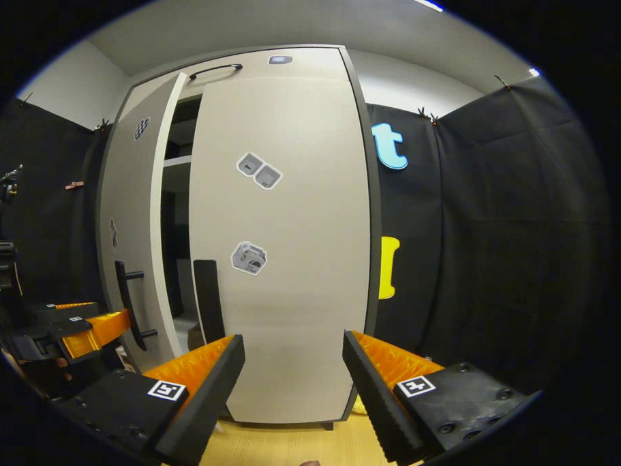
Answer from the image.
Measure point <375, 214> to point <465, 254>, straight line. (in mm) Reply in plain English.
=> approx 855 mm
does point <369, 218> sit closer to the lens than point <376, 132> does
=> Yes.
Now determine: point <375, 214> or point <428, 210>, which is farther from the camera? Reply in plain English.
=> Point <428, 210> is farther.
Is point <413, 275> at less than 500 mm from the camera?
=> No.
